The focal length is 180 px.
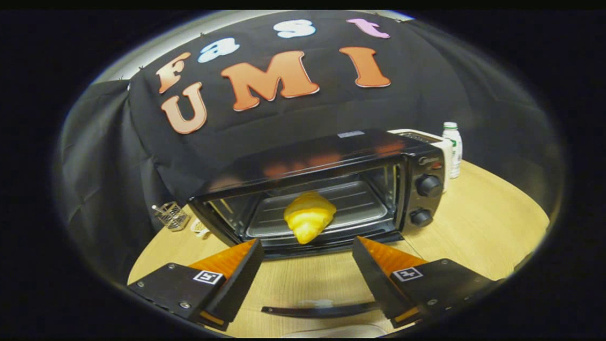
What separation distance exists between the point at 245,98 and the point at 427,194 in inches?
32.39

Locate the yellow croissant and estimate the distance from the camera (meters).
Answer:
(309, 216), 0.249 meters

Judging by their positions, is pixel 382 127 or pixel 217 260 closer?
pixel 217 260

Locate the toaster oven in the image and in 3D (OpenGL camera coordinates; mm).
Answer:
(334, 158), at (42, 18, -227)

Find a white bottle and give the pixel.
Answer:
(452, 148)

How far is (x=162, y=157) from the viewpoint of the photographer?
891 mm

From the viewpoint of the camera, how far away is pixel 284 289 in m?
0.210

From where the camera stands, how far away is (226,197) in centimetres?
21.6

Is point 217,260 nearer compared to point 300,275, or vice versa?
point 217,260

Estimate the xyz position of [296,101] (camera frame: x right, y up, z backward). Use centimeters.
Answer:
(-3.1, 35.9, -73.2)

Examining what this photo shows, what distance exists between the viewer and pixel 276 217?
324 mm

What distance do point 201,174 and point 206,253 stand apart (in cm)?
72.5

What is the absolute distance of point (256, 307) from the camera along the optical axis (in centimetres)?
17.3

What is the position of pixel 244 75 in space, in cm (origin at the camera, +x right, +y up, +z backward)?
(-27.7, 52.6, -68.7)

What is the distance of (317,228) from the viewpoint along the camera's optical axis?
9.50 inches

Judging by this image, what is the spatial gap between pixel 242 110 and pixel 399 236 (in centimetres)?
83.1

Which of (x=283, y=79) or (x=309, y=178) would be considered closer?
(x=309, y=178)

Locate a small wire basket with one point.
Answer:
(171, 215)

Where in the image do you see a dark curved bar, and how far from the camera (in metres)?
(318, 311), 0.155 metres

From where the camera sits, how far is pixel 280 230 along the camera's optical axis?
0.279m

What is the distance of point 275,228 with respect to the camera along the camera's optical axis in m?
0.289

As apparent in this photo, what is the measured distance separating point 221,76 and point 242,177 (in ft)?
2.576
